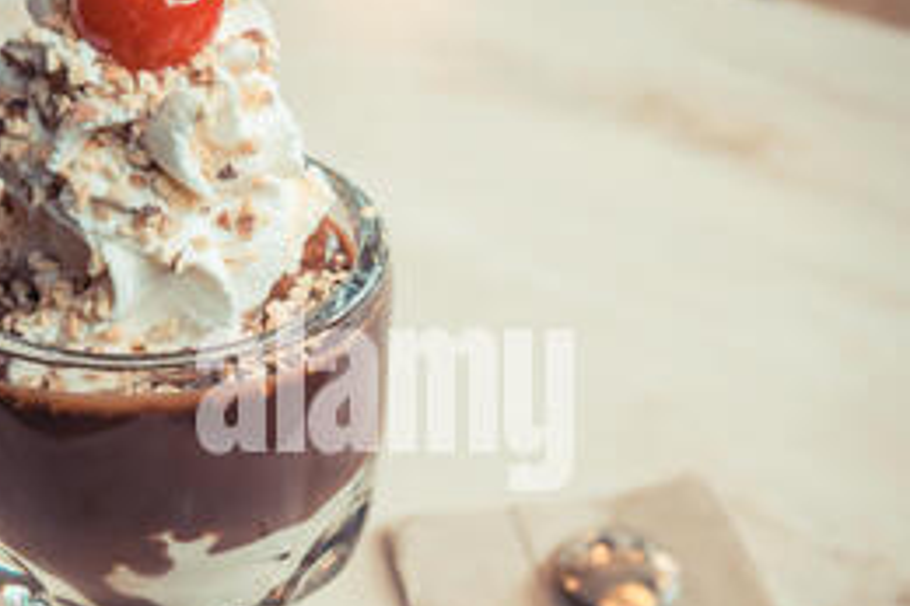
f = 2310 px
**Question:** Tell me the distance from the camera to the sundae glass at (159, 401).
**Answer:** Its depth is about 402 millimeters.

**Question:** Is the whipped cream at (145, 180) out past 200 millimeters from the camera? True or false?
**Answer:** true

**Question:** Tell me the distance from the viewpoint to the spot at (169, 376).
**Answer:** Close to 400 millimeters.

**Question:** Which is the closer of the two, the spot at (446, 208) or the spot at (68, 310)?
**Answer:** I'd say the spot at (68, 310).

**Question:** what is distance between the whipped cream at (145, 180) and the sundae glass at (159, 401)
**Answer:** Best guess: 41 millimeters.

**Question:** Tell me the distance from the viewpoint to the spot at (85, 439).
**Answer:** I'd say 407 millimeters.

